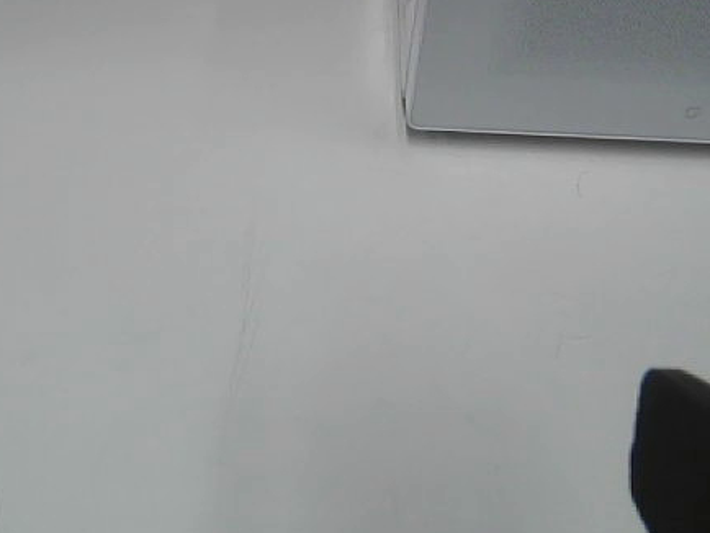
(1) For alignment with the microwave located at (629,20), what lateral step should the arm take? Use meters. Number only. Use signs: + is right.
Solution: 0.182
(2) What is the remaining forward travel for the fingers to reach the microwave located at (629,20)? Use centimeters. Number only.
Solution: 36.9
